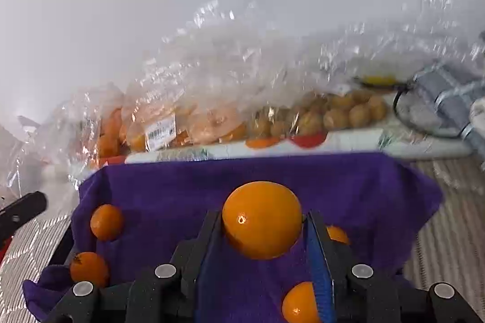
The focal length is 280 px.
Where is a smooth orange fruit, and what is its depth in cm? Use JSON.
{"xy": [262, 220], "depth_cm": 10.4}
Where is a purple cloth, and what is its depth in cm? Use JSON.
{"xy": [177, 188], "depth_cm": 28.0}
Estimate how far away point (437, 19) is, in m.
0.209
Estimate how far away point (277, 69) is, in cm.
29.0
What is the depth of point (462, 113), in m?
0.187
